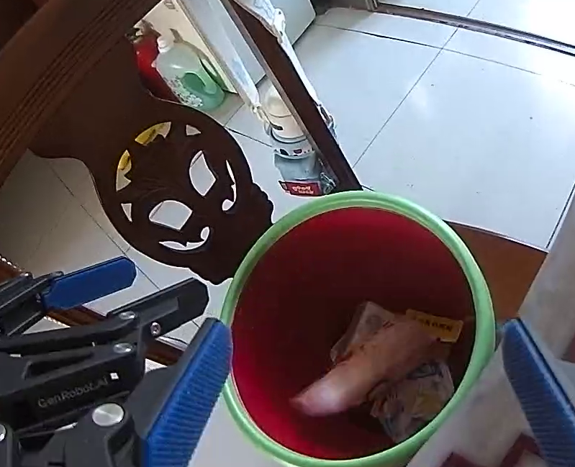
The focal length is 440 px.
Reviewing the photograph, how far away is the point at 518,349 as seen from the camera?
0.10 m

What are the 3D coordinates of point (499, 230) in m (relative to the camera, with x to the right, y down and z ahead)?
(0.513, -0.003, 0.991)

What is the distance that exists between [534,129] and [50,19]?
1.17m

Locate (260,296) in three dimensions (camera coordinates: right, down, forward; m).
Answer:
(-0.028, 0.063, 0.442)

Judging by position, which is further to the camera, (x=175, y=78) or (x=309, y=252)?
(x=175, y=78)

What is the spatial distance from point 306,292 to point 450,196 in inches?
29.26

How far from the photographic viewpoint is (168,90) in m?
1.66

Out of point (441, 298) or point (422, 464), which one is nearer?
point (422, 464)

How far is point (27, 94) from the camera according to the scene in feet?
1.10

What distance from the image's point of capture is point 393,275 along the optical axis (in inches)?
18.62

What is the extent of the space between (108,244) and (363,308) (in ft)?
4.31

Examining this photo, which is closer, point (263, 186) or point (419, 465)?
point (419, 465)

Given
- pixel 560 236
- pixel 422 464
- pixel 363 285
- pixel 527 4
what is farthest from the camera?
pixel 527 4

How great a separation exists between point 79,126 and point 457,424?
395 millimetres

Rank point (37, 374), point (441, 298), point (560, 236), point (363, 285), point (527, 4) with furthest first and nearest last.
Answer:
1. point (527, 4)
2. point (363, 285)
3. point (441, 298)
4. point (560, 236)
5. point (37, 374)

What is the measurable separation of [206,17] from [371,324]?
406mm

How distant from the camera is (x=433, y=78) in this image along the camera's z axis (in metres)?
1.30

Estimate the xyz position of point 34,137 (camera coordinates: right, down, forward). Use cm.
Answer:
(-23.6, -8.2, 35.1)

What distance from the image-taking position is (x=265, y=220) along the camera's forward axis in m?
0.56

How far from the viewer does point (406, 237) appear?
0.40 meters

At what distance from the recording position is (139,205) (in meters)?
0.45

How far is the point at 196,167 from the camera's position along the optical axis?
1.799 feet
